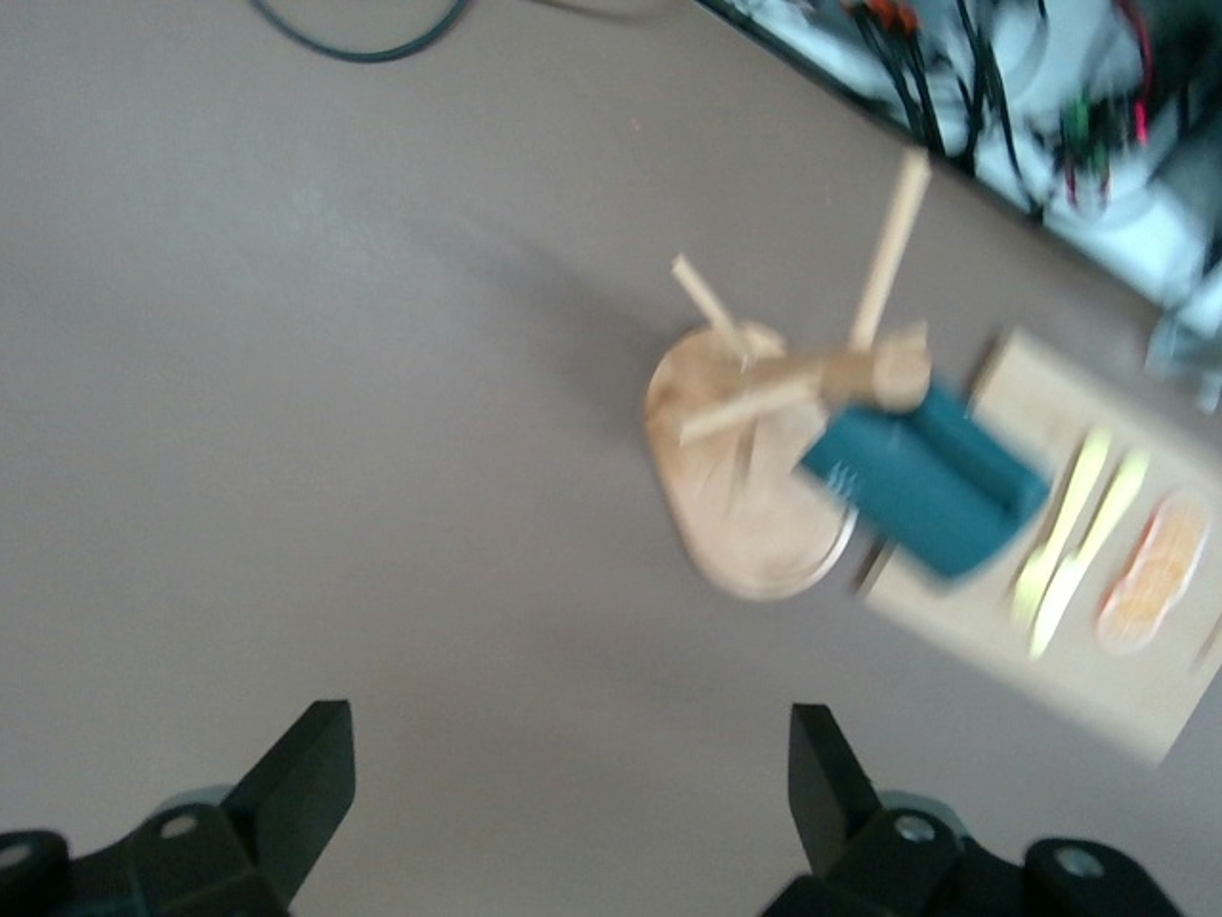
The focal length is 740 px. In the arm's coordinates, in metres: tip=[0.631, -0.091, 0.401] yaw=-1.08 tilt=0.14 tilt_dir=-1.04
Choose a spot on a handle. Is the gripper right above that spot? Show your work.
Handle: pixel (913, 170)
Going straight down, the gripper lands at: (531, 506)
Gap right in the picture ≈ 0.149 m
Gap up in the picture ≈ 0.166 m
Picture right, in the arm's axes = (cos(yaw), sin(yaw)) = (cos(-1.08), sin(-1.08)) = (0.471, -0.882)
Picture up, in the arm's axes = (-sin(yaw), cos(yaw)) = (0.882, 0.471)
Move = gap right × picture right + gap up × picture up = 0.149 × (0.471, -0.882) + 0.166 × (0.882, 0.471) = (0.217, -0.053) m
New position = tip + move = (0.631, -0.091) + (0.217, -0.053) = (0.848, -0.144) m
Length of the move = √(0.217² + (-0.053)²) = 0.223 m
Lined up (within 0.02 m)? 0.223 ≥ 0.02, so no
